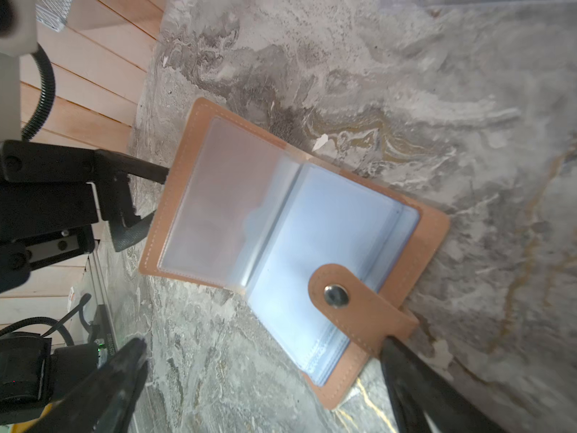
* **point (190, 146) depth:** 11.9 centimetres.
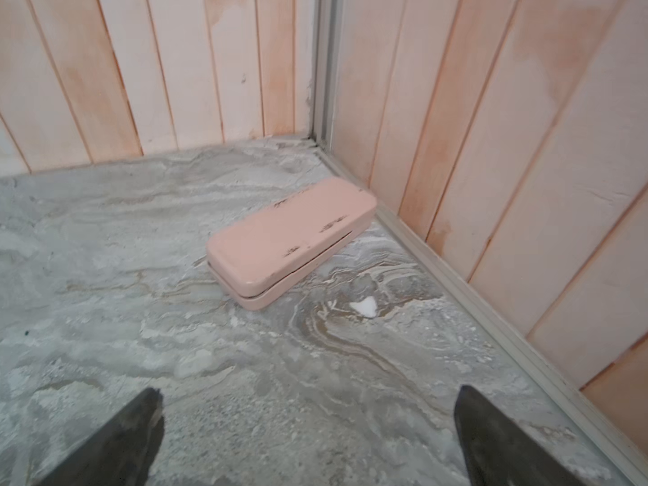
* **point (424, 285) depth:** 28.0 centimetres.
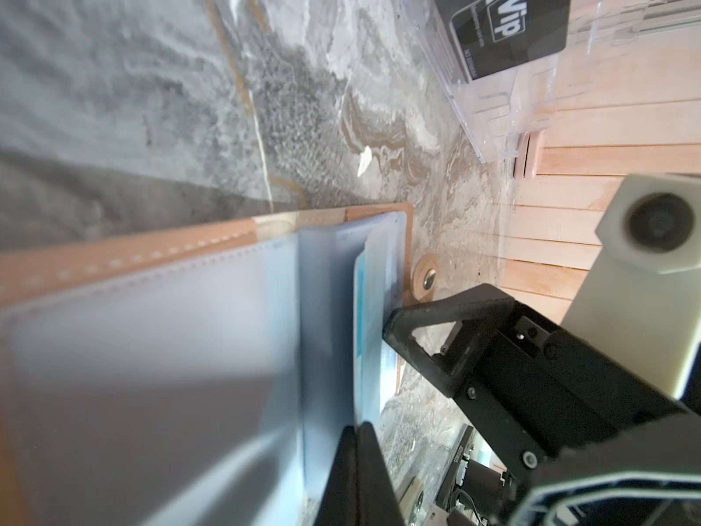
* **point (212, 264) depth:** 6.8 centimetres.
